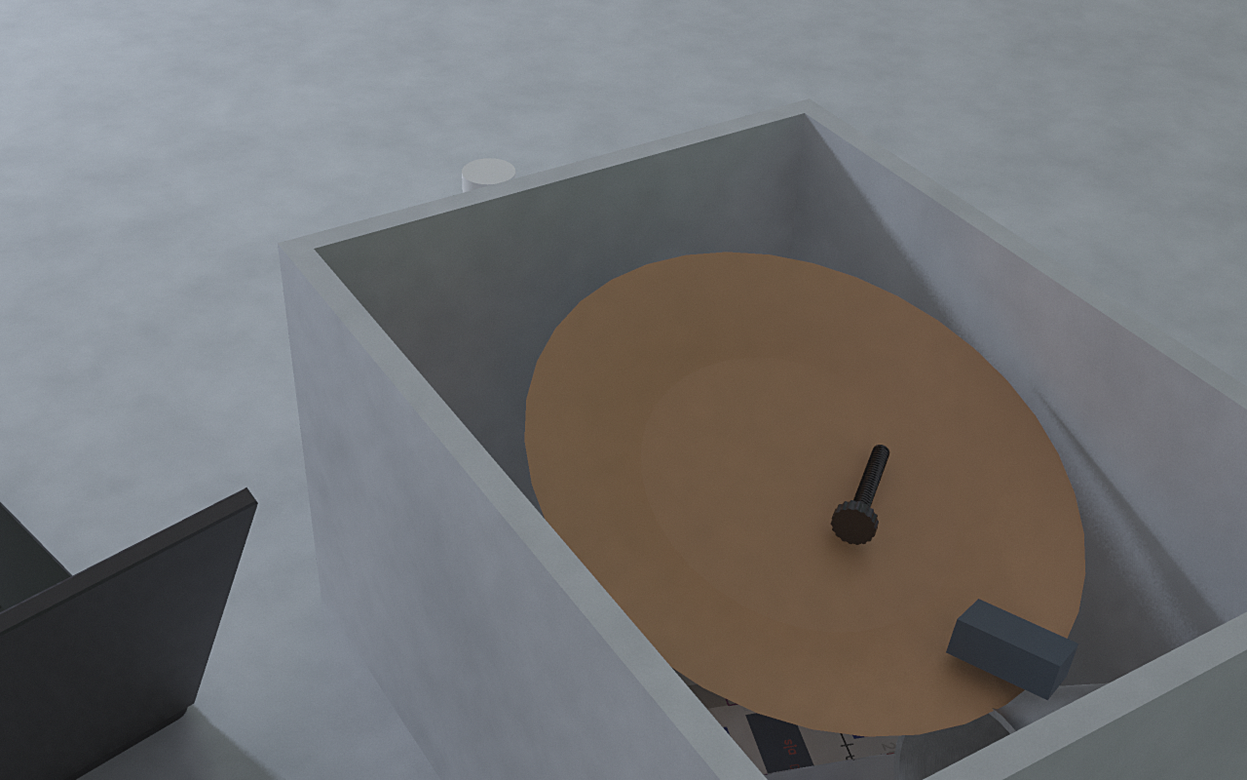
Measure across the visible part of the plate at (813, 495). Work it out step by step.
Real span ≈ 24.7 cm
Endpoints: (625, 274), (996, 708)
Span in the image = √((996 − 625)² + (708 − 274)²) = 571 px
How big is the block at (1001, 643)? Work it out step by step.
Real span ≈ 4.5 cm
Endpoints: (956, 623), (1067, 673)
Span in the image = √((1067 − 956)² + (673 − 623)²) = 122 px
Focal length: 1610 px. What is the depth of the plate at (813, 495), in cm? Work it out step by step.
Depth = focal length × real span / span in the image = 1610 × 24.7 / 571 = 69.6 cm
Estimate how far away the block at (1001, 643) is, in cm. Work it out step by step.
Depth = focal length × real span / span in the image = 1610 × 4.5 / 122 = 59.4 cm
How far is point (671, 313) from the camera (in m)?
0.73
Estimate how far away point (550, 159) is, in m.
1.25
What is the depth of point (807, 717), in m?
0.60
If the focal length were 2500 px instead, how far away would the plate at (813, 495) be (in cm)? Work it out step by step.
Depth = focal length × real span / span in the image = 2500 × 24.7 / 571 = 108.1 cm
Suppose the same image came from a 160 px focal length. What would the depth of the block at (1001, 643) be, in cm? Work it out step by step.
Depth = focal length × real span / span in the image = 160 × 4.5 / 122 = 5.9 cm
